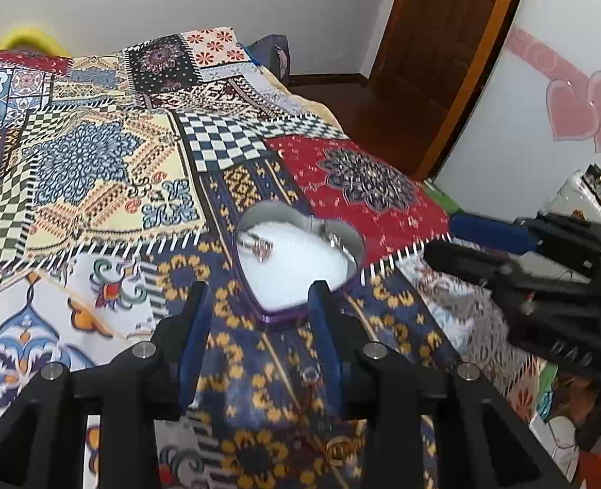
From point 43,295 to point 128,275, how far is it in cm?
7.1

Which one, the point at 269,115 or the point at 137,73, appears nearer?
the point at 269,115

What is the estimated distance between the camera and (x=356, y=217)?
29.7 centimetres

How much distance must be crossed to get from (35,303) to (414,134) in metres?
2.04

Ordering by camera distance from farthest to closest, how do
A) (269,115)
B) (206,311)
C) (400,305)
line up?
1. (269,115)
2. (400,305)
3. (206,311)

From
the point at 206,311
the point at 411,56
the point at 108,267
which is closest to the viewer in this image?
the point at 206,311

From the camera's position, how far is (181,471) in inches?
5.04

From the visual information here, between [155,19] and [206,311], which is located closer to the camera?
[206,311]

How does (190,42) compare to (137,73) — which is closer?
(137,73)

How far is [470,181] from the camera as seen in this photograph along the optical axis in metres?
1.12

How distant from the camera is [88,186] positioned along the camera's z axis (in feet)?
0.79

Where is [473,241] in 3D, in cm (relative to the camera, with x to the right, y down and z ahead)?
(11.0, 0.1, 17.9)

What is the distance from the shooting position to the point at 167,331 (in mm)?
88

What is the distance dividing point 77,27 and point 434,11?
188.0 cm

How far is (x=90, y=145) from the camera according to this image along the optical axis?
27.2 cm

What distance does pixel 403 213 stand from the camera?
0.31m

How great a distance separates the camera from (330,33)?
1621 millimetres

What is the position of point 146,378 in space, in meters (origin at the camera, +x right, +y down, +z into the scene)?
(-0.038, 0.035, 0.068)

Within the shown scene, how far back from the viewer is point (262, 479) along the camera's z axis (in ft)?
0.48

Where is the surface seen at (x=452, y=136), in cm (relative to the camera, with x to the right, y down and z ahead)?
(61.4, -40.3, 110.2)

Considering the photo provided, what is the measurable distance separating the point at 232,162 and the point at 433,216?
0.23 m

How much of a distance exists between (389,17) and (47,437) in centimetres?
229.1

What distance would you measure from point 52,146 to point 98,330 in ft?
0.78
